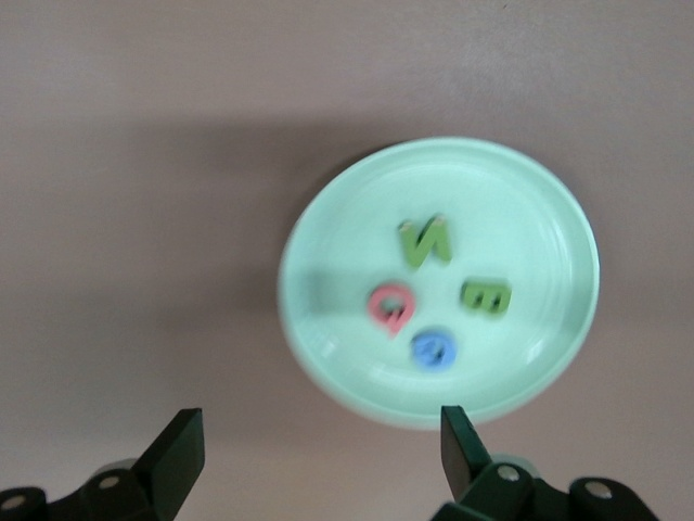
Is the surface at x=608, y=505 set back farther from the camera than the surface at x=588, y=163? Yes or no?
Answer: no
Let me know the depth of the surface at x=503, y=449.
Answer: ~33.5cm
Range to the surface at x=488, y=503?
Answer: ~9.3cm
Could you estimate how far the surface at x=303, y=250 is from the camera?
Answer: ~26.8cm
How far does the camera sit from the surface at x=111, y=200?
Answer: ~28.2cm
Distance, the surface at x=608, y=505 to the surface at x=588, y=163?
Answer: ~21.7cm
From the camera, how far is the surface at x=131, y=427?
Answer: ~35.4cm
Find the distance between the surface at x=111, y=200 and the surface at x=131, y=427.
Answer: ~19.7cm
